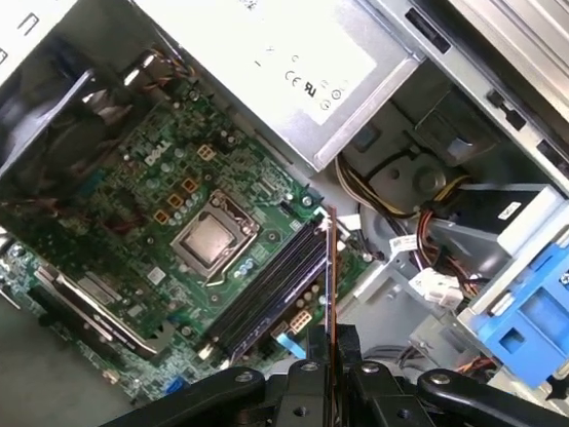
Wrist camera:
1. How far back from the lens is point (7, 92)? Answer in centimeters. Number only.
20.2
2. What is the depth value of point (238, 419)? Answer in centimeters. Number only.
10.4
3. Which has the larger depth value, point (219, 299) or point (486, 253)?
point (219, 299)
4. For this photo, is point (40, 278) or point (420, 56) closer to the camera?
point (420, 56)
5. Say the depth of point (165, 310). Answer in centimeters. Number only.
34.5
